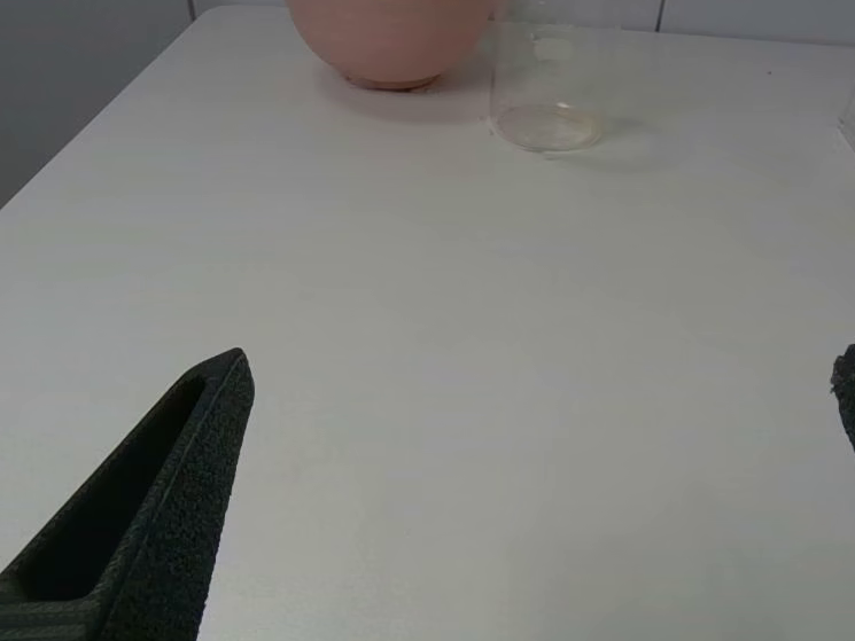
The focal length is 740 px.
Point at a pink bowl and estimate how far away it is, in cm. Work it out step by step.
Location: (390, 34)
Edge pixels: (303, 38), (479, 38)
Span in the image = 479 - 303 = 176 px
Physical span ≈ 11.4 cm
Distance from the camera = focal length × physical span / span in the image = 740 × 11.4 / 176 = 47.9 cm
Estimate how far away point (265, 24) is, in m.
0.571
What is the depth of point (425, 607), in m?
0.233
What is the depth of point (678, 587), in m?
0.242
